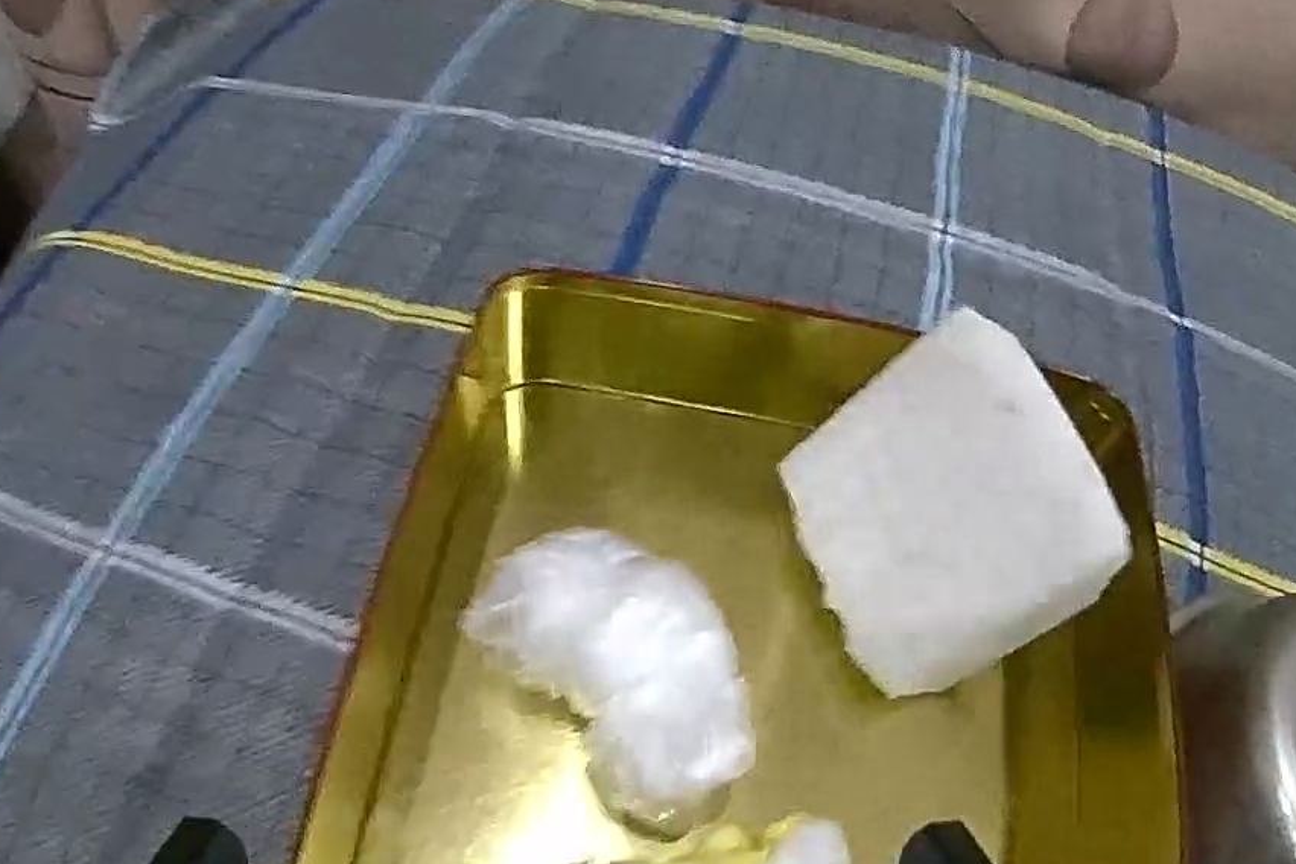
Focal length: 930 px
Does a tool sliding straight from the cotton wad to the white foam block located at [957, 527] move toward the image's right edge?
yes
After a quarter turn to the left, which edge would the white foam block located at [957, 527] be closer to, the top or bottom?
top
